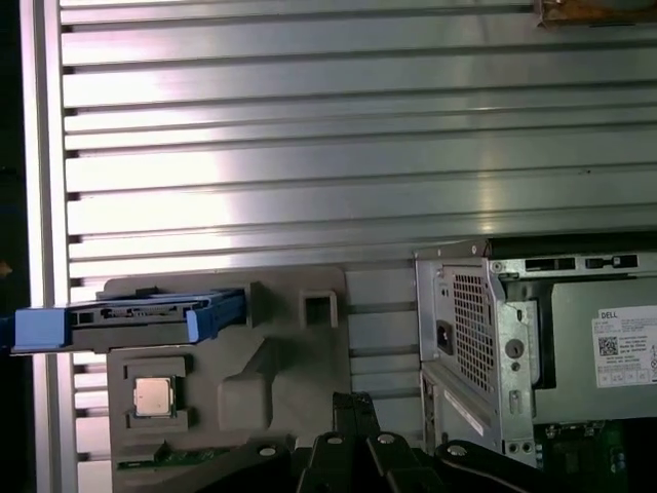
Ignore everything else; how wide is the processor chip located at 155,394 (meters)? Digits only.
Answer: 0.034
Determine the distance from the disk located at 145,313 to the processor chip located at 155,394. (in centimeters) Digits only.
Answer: 16.5
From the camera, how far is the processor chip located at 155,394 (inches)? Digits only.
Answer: 13.7
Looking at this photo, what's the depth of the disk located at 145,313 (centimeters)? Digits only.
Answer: 21.8
